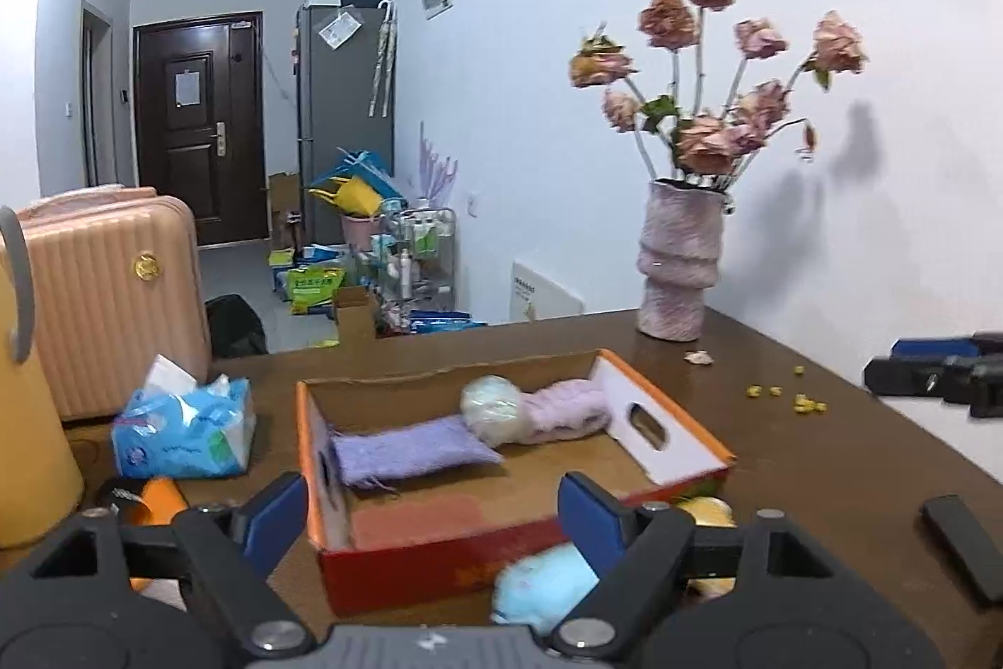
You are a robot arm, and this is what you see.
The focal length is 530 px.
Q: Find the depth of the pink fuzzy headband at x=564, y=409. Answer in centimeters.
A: 51 cm
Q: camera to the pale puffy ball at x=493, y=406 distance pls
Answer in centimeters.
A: 48 cm
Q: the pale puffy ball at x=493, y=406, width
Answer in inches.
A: 2 in
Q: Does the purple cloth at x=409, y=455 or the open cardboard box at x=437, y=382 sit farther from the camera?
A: the open cardboard box
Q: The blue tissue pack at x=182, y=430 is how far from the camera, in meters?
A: 0.44 m
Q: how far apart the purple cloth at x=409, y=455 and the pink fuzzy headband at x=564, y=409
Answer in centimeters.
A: 17 cm
